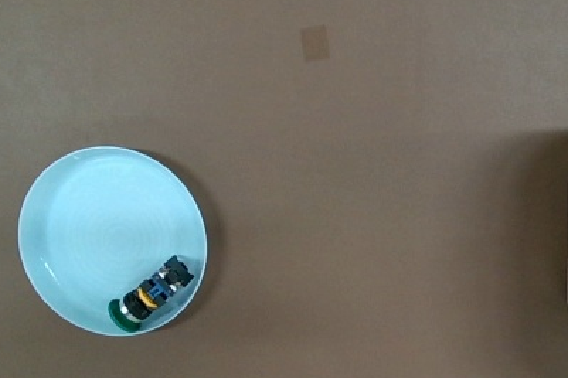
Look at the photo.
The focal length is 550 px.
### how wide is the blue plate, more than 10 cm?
Yes

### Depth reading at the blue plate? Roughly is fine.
54 cm

